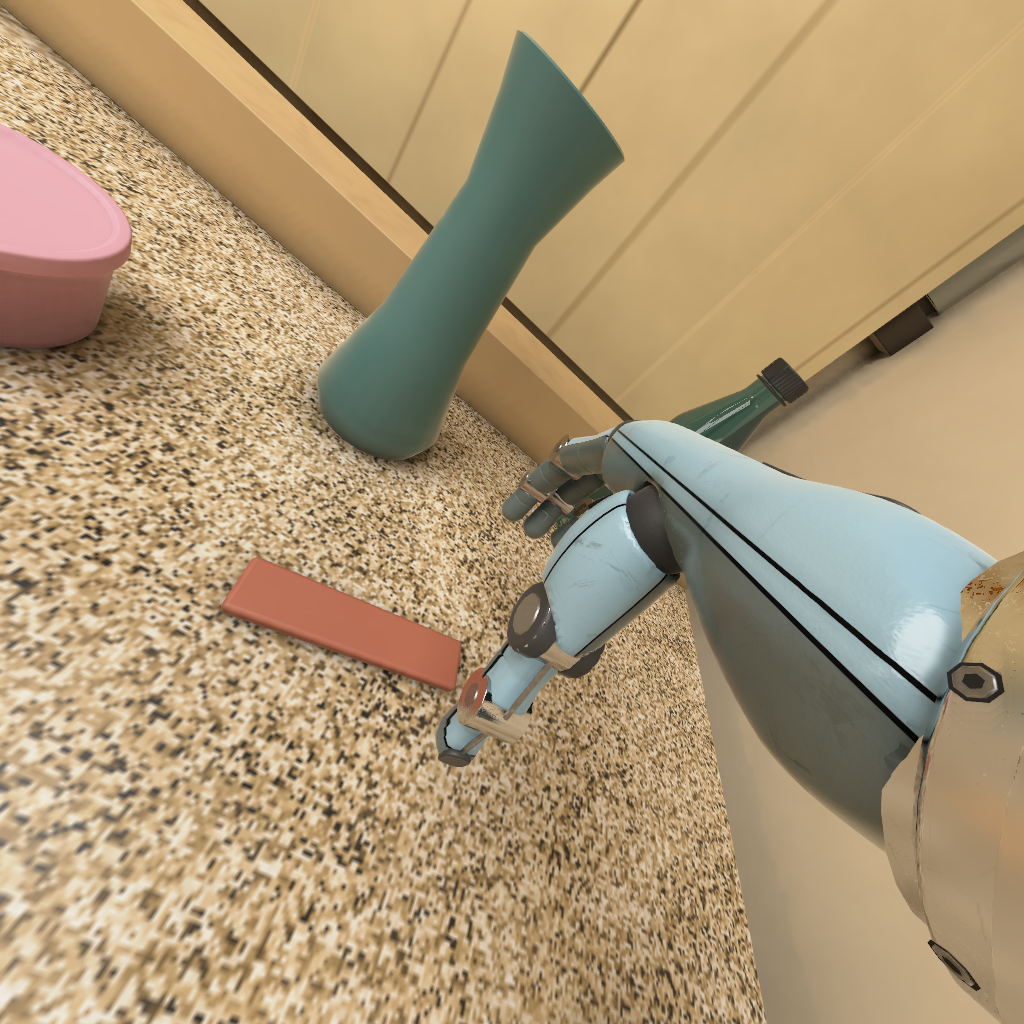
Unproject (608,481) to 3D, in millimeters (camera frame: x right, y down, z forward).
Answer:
(32, -10, 134)

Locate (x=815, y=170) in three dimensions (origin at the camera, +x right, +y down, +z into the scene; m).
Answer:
(0.422, -0.475, 0.563)

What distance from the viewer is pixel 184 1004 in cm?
12.6

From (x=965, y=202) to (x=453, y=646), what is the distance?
2.883ft

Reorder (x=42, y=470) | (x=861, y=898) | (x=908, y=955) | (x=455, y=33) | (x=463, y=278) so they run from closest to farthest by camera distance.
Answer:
(x=42, y=470)
(x=463, y=278)
(x=908, y=955)
(x=861, y=898)
(x=455, y=33)

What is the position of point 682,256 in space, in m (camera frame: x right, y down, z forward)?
(0.273, -0.409, 0.648)

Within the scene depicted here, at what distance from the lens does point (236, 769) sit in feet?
0.540

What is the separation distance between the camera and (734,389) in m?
0.745

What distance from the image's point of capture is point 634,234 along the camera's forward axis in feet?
2.114

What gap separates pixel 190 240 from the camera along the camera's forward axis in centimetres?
32.4

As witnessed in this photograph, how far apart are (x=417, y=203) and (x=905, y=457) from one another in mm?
828

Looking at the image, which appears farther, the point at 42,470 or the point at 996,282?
the point at 996,282

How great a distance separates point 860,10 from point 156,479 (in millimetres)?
872

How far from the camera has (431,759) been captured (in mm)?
215

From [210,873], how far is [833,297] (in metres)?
0.917

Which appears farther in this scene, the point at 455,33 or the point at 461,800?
the point at 455,33

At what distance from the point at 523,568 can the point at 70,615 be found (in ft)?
0.882

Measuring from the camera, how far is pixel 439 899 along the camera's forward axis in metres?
0.183

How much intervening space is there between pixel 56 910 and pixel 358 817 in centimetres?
9.2

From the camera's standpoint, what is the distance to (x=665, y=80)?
21.38 inches

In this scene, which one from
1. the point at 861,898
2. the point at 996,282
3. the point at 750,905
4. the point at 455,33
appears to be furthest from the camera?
the point at 996,282

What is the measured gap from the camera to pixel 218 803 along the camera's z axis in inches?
6.13

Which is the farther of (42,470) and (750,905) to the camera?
(750,905)
